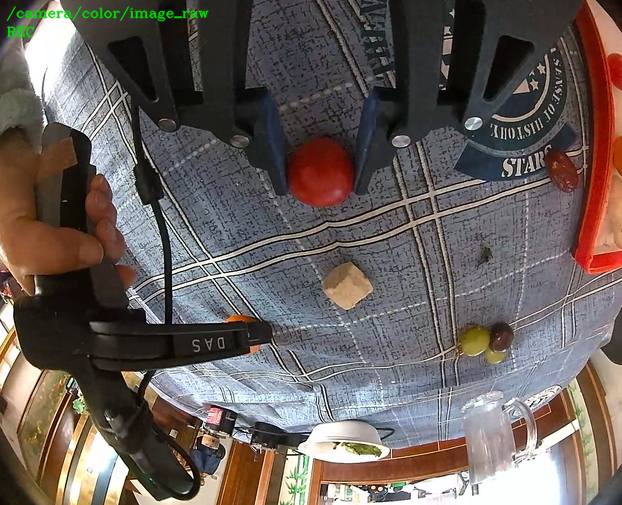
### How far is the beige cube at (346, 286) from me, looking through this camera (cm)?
14.6 cm

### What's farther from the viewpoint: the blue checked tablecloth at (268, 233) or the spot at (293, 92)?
The blue checked tablecloth at (268, 233)

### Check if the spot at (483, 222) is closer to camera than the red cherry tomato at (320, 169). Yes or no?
No

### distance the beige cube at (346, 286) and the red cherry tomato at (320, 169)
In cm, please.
7.4 cm

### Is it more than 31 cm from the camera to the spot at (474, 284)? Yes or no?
No

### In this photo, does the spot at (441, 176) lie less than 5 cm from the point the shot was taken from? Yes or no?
No

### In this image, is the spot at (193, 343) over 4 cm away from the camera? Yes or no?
Yes

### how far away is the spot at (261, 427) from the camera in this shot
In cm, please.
39.2 cm

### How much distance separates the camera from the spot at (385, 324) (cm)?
18.5 cm

